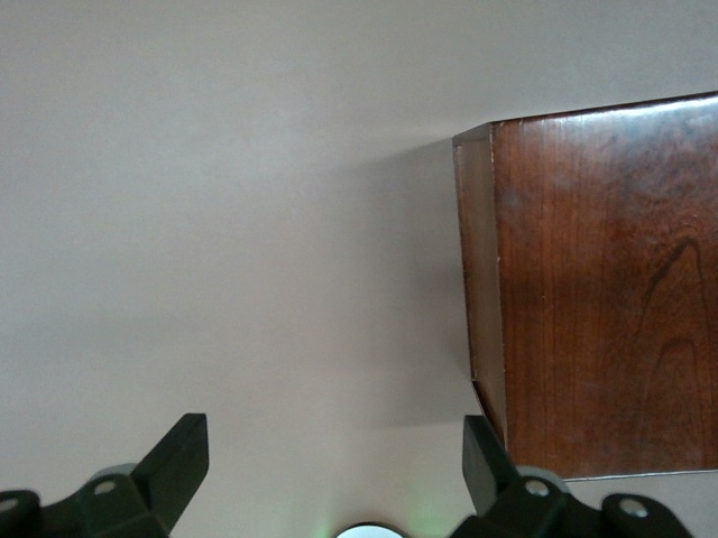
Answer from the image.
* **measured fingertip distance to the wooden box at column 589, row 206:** 30 centimeters
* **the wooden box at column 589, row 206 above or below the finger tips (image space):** above
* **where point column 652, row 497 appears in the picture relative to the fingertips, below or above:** below
